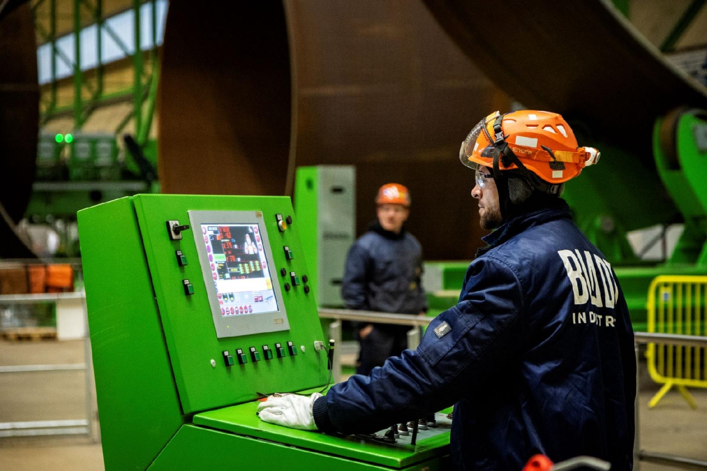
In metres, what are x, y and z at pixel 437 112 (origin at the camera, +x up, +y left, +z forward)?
(1.39, -0.95, 8.58)

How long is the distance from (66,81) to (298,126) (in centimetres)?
2711

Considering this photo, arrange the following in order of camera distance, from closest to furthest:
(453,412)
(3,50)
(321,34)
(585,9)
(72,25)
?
(453,412) → (585,9) → (321,34) → (3,50) → (72,25)

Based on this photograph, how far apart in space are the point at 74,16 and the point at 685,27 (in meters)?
19.3

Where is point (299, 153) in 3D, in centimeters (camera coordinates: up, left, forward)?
(92, 61, 865)

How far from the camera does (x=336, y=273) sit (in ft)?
25.5

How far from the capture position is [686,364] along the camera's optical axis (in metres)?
6.68

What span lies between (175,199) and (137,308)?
0.36 metres

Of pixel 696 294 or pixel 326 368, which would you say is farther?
pixel 696 294

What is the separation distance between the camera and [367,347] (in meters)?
5.96

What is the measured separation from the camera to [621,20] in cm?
678

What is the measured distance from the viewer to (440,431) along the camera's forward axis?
2.21 metres

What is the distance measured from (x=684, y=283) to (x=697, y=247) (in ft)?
4.23

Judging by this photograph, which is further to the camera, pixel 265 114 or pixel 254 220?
pixel 265 114

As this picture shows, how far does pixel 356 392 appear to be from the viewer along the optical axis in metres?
1.96

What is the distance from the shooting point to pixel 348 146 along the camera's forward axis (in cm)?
861

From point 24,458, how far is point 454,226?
5289 mm

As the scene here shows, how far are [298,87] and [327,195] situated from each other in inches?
66.4

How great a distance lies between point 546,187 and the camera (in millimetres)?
2057

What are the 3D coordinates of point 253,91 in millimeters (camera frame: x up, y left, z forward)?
(1764, 1224, 9344)

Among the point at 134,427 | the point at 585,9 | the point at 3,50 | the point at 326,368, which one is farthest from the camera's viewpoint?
the point at 3,50

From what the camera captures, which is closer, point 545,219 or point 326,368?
point 545,219

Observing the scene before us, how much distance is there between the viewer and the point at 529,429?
1.82 meters
